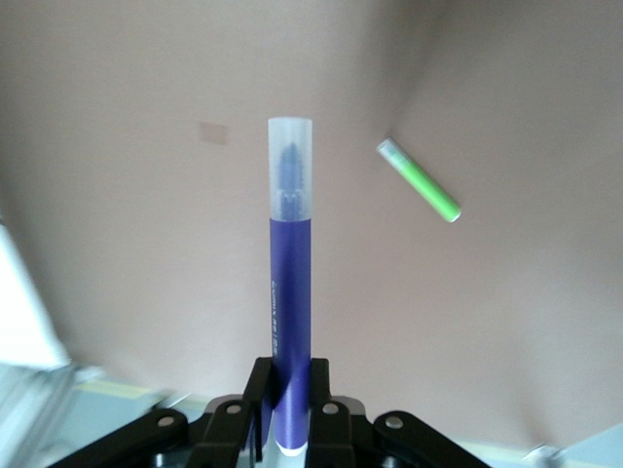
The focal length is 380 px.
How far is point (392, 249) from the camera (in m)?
0.49
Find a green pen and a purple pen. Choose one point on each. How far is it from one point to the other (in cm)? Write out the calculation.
Green pen: at (421, 180), depth ≈ 40.2 cm
Purple pen: at (288, 132), depth ≈ 12.4 cm
Gap in the image plane ≈ 12.5 cm
Depth gap = 40.2 − 12.4 = 27.8 cm
Straight-line distance = √(gap in the image plane² + depth gap²) = √(12.5² + 27.8²) = 30.5 cm
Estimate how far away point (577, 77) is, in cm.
32.8
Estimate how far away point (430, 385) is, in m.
0.74
